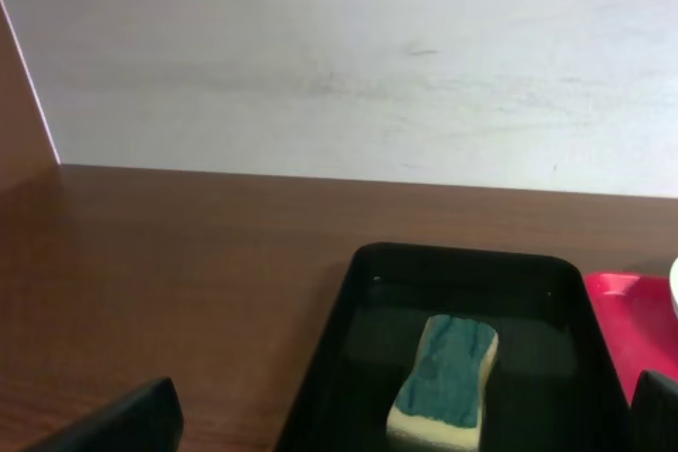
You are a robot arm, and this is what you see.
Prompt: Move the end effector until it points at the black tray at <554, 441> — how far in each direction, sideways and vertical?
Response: Right: 8.9 cm, down: 16.2 cm

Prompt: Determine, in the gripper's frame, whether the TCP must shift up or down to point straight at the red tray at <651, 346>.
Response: Down

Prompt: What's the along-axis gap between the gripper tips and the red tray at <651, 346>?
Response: Roughly 21.1 cm

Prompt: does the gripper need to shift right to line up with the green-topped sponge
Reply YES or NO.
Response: YES

